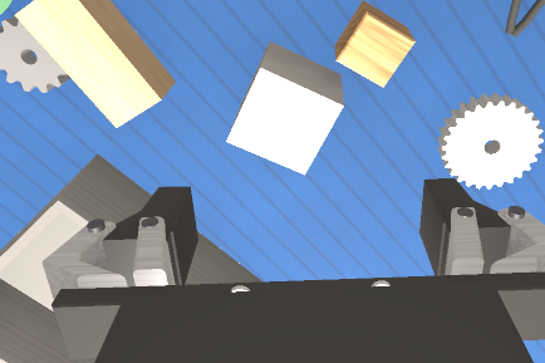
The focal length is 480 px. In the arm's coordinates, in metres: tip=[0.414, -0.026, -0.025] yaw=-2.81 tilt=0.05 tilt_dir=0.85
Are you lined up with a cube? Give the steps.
Cube: pixel (288, 108)
Spot straight below the gripper: (313, 123)
Error right in the picture ≈ -0.011 m
Error up in the picture ≈ 0.008 m
Picture right, in the arm's axes = (cos(yaw), sin(yaw)) = (cos(-2.81), sin(-2.81)) = (-0.946, -0.326)
Picture up, in the arm's axes = (-sin(yaw), cos(yaw)) = (0.326, -0.946)
Move = error right * picture right + error up * picture up = -0.011 * (-0.946, -0.326) + 0.008 * (0.326, -0.946) = (0.013, -0.004) m
Target = tip + move = (0.414, -0.026) + (0.013, -0.004) = (0.427, -0.030) m
Length of the move = sqrt(0.013^2 + (-0.004)^2) = 0.014 m
Lined up (within 0.02 m)? 0.014 < 0.02, so yes
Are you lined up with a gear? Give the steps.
Gear: pixel (496, 155)
Spot straight below the gripper: (313, 123)
Error right in the picture ≈ 0.101 m
Error up in the picture ≈ -0.035 m
Picture right, in the arm's axes = (cos(yaw), sin(yaw)) = (cos(-2.81), sin(-2.81)) = (-0.946, -0.326)
Picture up, in the arm's axes = (-sin(yaw), cos(yaw)) = (0.326, -0.946)
Move = error right * picture right + error up * picture up = 0.101 * (-0.946, -0.326) + (-0.035) * (0.326, -0.946) = (-0.107, 0.000) m
Target = tip + move = (0.414, -0.026) + (-0.107, 0.000) = (0.307, -0.026) m
Length of the move = sqrt((-0.107)^2 + 0.000^2) = 0.107 m
Lined up (within 0.02 m)? 0.107 >= 0.02, so no
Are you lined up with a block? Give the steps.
Block: pixel (97, 48)
Spot straight below the gripper: (313, 123)
Error right in the picture ≈ -0.102 m
Error up in the picture ≈ 0.032 m
Picture right, in the arm's axes = (cos(yaw), sin(yaw)) = (cos(-2.81), sin(-2.81)) = (-0.946, -0.326)
Picture up, in the arm's axes = (-sin(yaw), cos(yaw)) = (0.326, -0.946)
Move = error right * picture right + error up * picture up = -0.102 * (-0.946, -0.326) + 0.032 * (0.326, -0.946) = (0.107, 0.003) m
Target = tip + move = (0.414, -0.026) + (0.107, 0.003) = (0.521, -0.023) m
Length of the move = sqrt(0.107^2 + 0.003^2) = 0.107 m
Lined up (within 0.02 m)? 0.107 >= 0.02, so no
